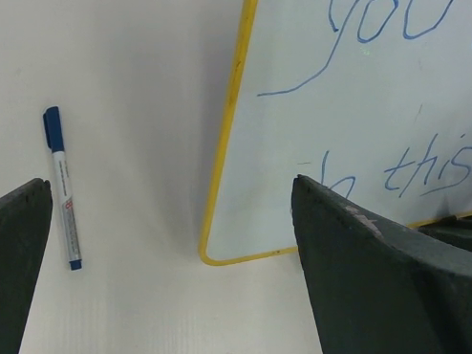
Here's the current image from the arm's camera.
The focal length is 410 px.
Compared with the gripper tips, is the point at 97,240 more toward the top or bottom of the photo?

bottom

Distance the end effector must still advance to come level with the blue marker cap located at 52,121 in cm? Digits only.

16.3

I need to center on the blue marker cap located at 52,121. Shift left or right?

left

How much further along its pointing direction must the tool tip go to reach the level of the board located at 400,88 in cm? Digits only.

11.9

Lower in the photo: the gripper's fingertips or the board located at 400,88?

the gripper's fingertips

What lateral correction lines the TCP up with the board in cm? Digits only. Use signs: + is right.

+15.5

